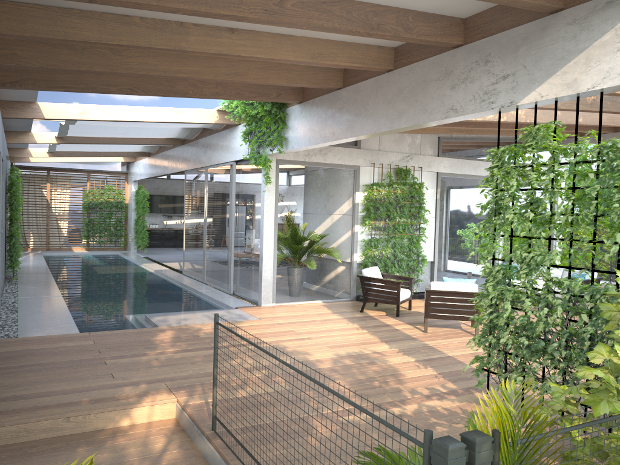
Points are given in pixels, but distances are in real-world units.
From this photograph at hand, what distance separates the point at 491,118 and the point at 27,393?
25.5ft

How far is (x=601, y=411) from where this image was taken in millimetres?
2098

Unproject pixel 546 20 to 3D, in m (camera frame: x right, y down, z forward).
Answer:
(1.97, -1.76, 4.46)

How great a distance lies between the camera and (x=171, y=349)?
6.50 m

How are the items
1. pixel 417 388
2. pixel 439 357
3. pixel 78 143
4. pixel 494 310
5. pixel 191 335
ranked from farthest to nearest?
pixel 78 143
pixel 191 335
pixel 439 357
pixel 417 388
pixel 494 310

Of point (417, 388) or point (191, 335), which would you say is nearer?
point (417, 388)

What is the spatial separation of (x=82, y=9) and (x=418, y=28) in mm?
3028

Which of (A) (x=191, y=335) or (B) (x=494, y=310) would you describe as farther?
(A) (x=191, y=335)

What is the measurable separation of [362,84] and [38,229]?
57.1 ft

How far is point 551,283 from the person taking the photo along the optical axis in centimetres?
447

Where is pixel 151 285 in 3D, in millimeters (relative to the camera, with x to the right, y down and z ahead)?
(-3665, 1226, 12429)

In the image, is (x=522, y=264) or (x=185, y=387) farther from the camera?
(x=185, y=387)

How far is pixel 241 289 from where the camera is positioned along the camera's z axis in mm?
10758

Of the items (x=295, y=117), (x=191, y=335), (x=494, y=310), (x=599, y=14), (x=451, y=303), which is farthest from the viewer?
(x=295, y=117)

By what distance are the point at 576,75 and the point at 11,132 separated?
12.2 metres

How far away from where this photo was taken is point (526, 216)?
4708mm

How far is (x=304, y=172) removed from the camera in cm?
997

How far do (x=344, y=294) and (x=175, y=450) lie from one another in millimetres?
6581

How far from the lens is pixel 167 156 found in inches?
621

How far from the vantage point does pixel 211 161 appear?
40.0 ft

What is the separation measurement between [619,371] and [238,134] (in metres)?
9.17

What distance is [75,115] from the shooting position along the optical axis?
362 inches

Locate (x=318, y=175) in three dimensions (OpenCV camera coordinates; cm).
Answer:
(15, -108, 1011)
